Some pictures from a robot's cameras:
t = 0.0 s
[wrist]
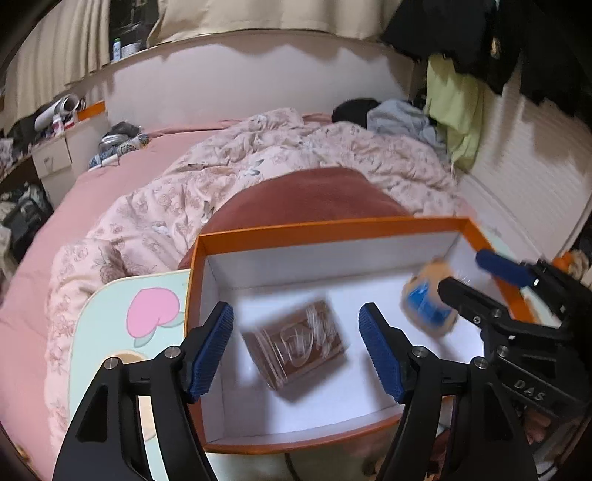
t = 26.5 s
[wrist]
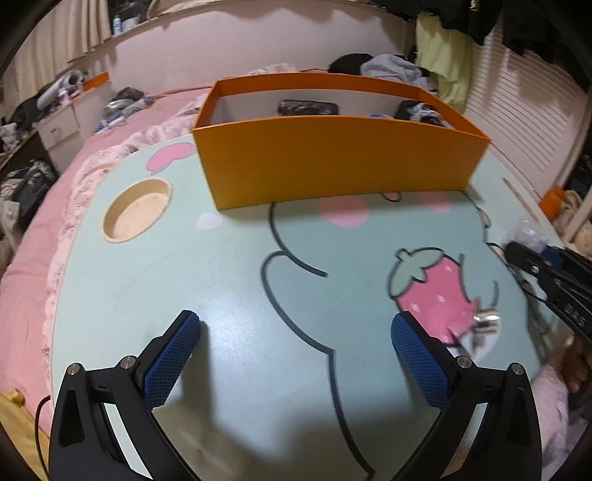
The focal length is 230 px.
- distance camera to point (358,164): 143 millimetres
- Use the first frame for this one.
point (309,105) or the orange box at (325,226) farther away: point (309,105)
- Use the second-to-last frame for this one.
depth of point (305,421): 120 millimetres
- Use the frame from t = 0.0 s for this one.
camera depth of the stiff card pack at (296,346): 126 millimetres
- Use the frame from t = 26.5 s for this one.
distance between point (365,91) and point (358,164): 135 millimetres
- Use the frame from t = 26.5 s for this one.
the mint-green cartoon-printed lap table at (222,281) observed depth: 127 millimetres
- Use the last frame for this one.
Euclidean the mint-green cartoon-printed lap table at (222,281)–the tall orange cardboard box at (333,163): 101 millimetres
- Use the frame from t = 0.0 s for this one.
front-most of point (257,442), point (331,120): point (257,442)
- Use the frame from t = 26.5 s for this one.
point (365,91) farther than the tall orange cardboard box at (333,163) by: 60 millimetres
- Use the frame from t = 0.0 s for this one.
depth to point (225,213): 279 millimetres
